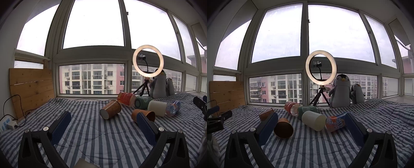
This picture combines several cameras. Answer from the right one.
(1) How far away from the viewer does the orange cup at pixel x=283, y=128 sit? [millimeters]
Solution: Close to 283 mm.
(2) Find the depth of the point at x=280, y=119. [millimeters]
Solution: About 297 mm from the camera.
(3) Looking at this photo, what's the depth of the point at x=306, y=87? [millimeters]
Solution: Close to 713 mm.
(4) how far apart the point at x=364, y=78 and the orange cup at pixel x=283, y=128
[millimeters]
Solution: Estimated: 907 mm.
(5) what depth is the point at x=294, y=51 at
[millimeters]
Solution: 694 mm, roughly.
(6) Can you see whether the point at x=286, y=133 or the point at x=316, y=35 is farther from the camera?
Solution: It would be the point at x=316, y=35.
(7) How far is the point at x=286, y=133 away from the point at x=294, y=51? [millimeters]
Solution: Approximately 685 mm.
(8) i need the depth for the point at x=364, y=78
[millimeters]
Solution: The depth is 756 mm.
